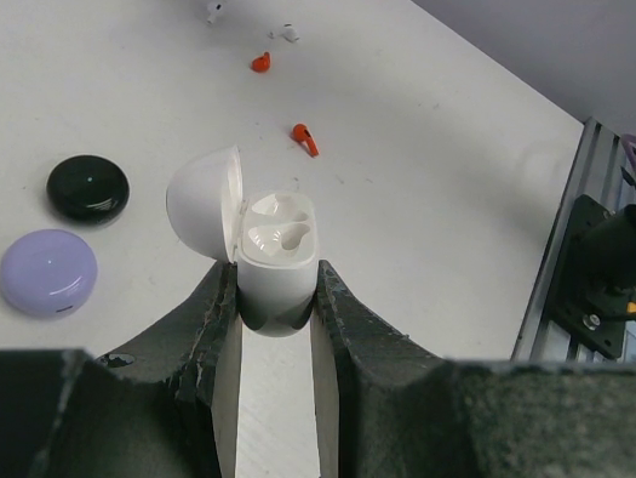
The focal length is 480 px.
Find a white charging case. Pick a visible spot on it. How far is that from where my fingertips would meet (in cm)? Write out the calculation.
Where the fingertips would meet: at (278, 271), depth ≈ 14.9 cm
White charging case: at (265, 232), depth ≈ 12.0 cm
Forward = object depth - fingertip depth = 12.0 - 14.9 = -2.9 cm
Right of the fingertips ≈ -0.3 cm
Down from the fingertips ≈ -1.3 cm
Distance = sqrt(forward^2 + right^2 + down^2) = sqrt((-2.9)^2 + (-0.3)^2 + (-1.3)^2) = 3.2 cm
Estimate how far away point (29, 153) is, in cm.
31.3
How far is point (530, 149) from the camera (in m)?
0.548
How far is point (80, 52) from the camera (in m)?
0.385
